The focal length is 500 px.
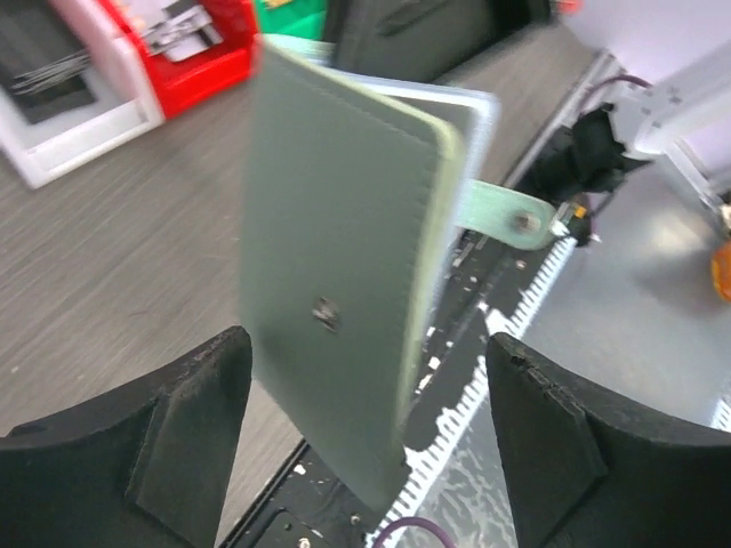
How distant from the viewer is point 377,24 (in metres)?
0.140

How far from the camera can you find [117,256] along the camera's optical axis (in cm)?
42.9

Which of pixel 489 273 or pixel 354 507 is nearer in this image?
pixel 354 507

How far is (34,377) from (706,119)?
627mm

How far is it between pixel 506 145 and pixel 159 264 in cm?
45.4

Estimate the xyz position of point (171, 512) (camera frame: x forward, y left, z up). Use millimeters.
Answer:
(91, 36, -44)

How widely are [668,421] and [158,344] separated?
41.8 cm

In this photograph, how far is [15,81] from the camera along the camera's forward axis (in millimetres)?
404

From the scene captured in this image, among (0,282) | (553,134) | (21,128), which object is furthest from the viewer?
(553,134)

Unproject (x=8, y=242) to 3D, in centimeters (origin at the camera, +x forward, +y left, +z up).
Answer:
(39.8, 28.6, 2.5)

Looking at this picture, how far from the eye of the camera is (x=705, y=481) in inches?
1.95

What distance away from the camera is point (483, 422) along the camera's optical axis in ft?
1.769

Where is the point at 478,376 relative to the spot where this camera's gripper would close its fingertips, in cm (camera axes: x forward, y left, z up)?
(40.0, -12.6, -9.6)

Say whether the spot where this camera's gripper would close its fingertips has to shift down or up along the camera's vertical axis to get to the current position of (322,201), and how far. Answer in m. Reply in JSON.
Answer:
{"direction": "up", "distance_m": 0.035}

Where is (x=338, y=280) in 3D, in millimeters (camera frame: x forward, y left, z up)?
(116, 6, -1)

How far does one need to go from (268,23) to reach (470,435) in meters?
0.467

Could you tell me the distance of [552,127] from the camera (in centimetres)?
69.4

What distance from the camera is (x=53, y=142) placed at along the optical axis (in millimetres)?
386

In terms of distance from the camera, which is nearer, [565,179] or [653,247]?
[565,179]

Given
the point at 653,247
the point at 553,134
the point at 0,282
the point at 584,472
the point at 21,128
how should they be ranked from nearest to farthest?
the point at 584,472 < the point at 0,282 < the point at 21,128 < the point at 553,134 < the point at 653,247

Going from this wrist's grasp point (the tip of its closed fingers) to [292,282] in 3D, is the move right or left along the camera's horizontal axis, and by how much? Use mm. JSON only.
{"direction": "left", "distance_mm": 19}

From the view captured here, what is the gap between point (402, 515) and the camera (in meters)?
0.479

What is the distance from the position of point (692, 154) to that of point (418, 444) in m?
0.705

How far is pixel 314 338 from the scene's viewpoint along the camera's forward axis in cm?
13.0

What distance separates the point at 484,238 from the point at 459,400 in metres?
0.197

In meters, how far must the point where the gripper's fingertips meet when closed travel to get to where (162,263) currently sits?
0.346

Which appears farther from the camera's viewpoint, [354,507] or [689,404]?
[689,404]
